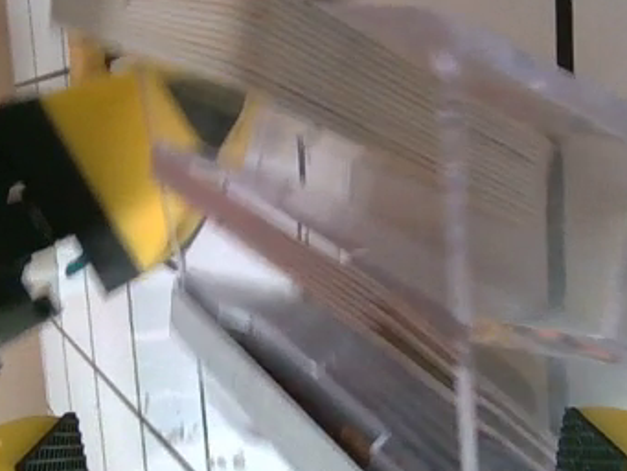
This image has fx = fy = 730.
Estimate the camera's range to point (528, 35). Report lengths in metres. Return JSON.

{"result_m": 0.138}

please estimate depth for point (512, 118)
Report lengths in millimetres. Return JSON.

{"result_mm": 141}

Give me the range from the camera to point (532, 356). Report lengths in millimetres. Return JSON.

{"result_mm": 150}

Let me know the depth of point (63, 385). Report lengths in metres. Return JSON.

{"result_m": 0.618}

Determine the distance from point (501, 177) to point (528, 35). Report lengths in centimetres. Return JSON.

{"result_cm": 2.8}

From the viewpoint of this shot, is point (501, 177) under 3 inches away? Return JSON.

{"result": false}

